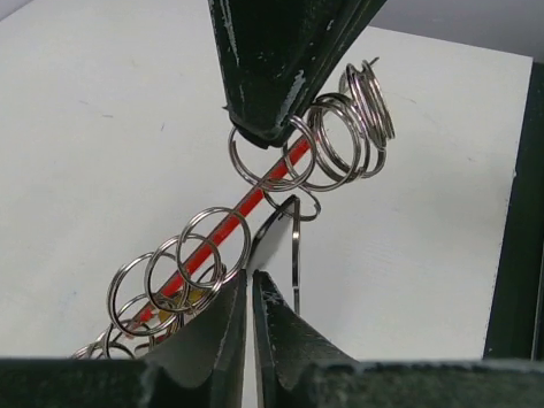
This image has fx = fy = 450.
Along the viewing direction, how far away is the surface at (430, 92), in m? approx. 0.507 meters
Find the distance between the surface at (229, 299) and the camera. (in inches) approx. 4.4 inches
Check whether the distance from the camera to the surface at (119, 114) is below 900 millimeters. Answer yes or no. yes
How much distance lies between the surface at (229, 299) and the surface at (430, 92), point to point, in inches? approx. 18.1 inches
